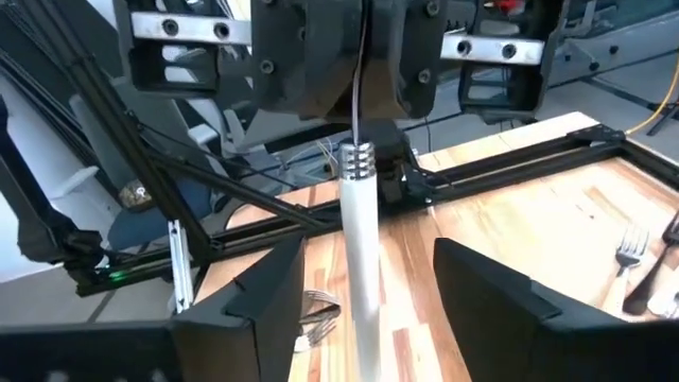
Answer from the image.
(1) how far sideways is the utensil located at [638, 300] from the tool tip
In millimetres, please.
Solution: I'd say 289 millimetres to the right.
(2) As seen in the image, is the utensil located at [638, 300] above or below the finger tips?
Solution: In the image, the utensil located at [638, 300] is below the finger tips.
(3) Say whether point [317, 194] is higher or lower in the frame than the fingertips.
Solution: In the frame, point [317, 194] appears higher than the fingertips.
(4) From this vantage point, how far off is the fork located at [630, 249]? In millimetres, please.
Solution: The depth is 396 millimetres.
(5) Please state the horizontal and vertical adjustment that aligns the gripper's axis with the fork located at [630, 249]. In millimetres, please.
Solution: 321 millimetres to the right and 148 millimetres down should do it.
